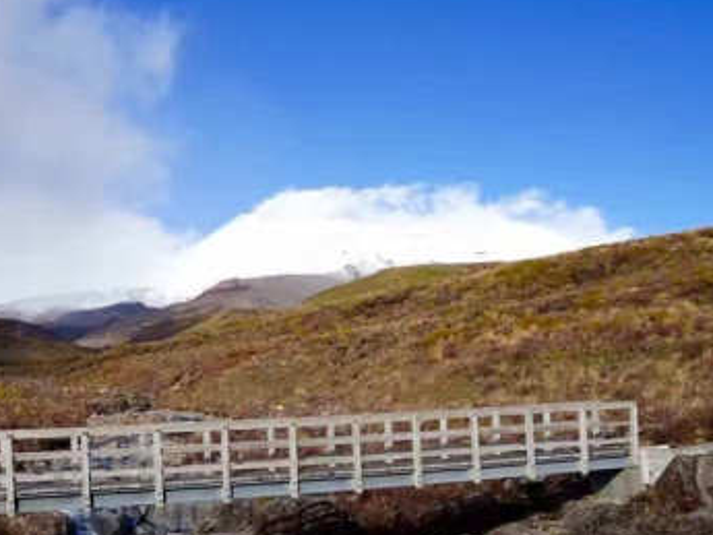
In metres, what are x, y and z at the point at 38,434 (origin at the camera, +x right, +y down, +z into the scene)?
(-6.77, 3.56, 16.54)

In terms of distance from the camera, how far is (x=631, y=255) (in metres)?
63.7

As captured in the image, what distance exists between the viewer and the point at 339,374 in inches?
1902

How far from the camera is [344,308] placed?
74.8 metres

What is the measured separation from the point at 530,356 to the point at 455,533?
63.7ft

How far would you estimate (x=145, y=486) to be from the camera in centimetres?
1754

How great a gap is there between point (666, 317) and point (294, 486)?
89.0ft

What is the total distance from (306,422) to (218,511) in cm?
507

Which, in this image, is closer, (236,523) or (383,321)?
(236,523)

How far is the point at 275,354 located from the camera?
58.6 m

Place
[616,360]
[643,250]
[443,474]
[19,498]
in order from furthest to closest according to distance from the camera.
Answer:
1. [643,250]
2. [616,360]
3. [443,474]
4. [19,498]

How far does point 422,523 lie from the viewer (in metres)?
21.8

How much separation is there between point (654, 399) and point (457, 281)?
133 feet

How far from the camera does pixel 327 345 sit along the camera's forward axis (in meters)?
55.9

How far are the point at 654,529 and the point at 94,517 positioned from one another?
50.0 feet

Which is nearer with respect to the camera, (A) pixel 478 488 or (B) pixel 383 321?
(A) pixel 478 488

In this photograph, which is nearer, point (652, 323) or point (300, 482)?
point (300, 482)

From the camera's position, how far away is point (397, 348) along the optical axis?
48857mm

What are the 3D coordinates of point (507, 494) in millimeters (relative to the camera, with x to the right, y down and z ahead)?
(4238, 6515, 23657)

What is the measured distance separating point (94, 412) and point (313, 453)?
2092 cm

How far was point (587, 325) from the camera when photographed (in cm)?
4228

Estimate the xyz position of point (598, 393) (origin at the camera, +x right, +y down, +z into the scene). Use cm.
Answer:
(954, 514, 3408)

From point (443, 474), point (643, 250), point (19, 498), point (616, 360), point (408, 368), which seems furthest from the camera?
point (643, 250)
